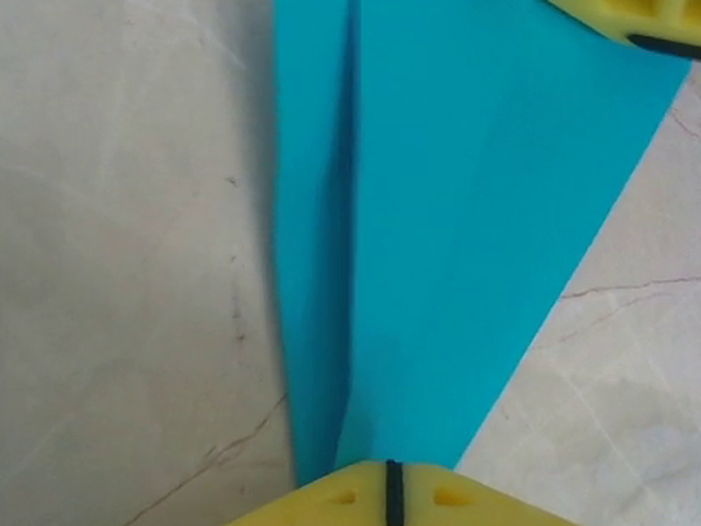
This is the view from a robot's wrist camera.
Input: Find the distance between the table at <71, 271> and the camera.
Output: 7.8 cm.
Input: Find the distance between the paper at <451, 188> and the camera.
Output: 9.8 cm.
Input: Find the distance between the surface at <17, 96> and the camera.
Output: 7.4 cm.
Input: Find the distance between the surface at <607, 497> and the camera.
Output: 13.4 cm.
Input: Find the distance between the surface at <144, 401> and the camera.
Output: 8.3 cm.
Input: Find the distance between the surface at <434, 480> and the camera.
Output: 8.2 cm.
